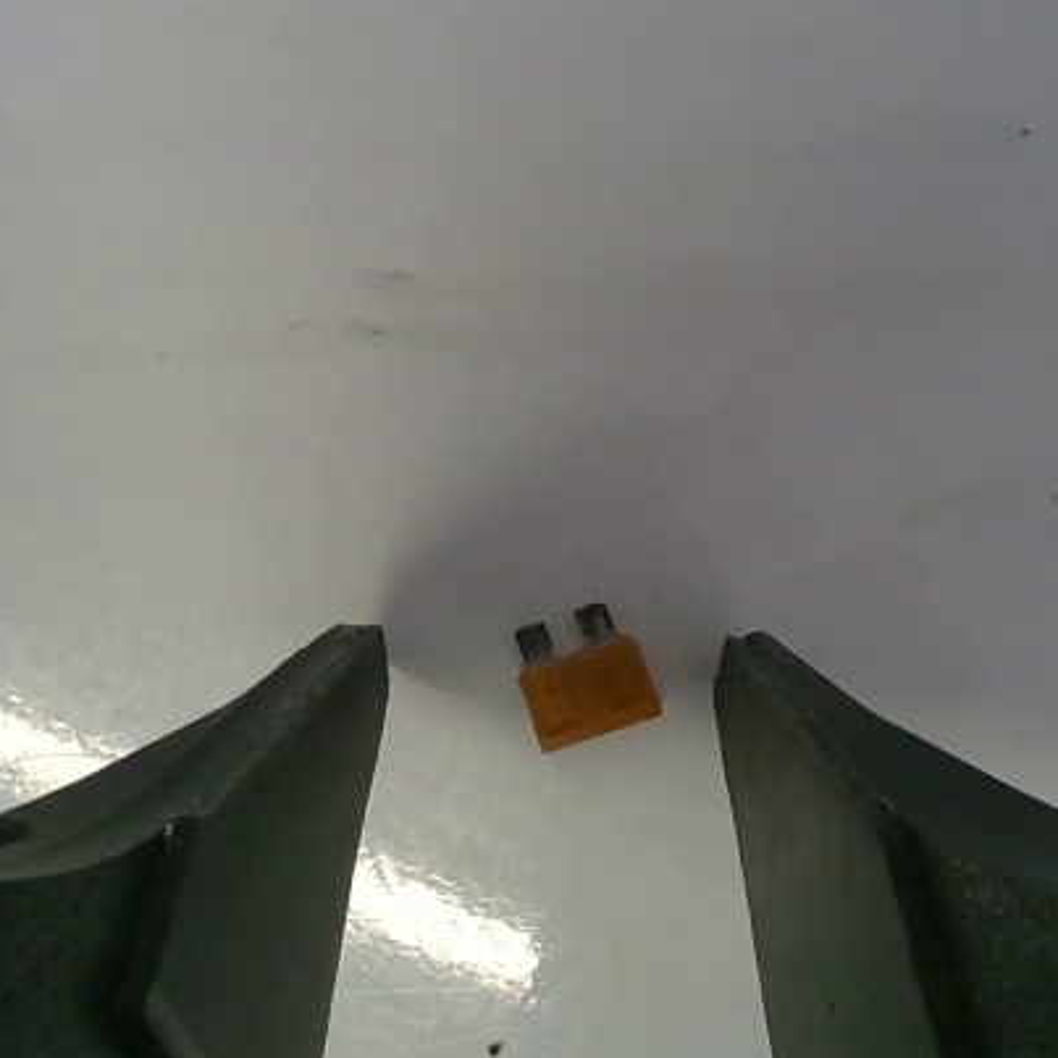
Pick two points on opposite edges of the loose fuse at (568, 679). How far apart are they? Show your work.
Real size ≈ 1.9 cm
Edges: (524, 695), (643, 654)
Size in the image = √((643 − 524)² + (695 − 654)²) = 126 px
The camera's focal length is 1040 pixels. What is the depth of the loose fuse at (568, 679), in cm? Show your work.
Depth = focal length × real size ÷ size in the image = 1040 × 1.9 ÷ 126 = 15.7 cm
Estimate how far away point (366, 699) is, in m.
0.14
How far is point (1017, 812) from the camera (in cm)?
8.1
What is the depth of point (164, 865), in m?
0.07
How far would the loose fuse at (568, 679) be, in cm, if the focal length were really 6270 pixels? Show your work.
Depth = focal length × real size ÷ size in the image = 6270 × 1.9 ÷ 126 = 94.5 cm
